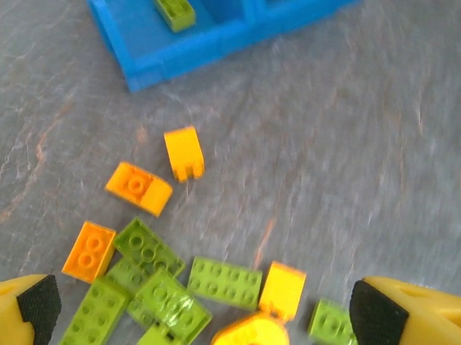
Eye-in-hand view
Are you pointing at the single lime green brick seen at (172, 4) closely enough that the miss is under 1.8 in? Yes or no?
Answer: No.
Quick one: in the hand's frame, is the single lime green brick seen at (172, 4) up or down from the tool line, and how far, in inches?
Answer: Up: 3.3 in.
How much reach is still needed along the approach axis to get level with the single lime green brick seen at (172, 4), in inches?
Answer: About 14.9 in.
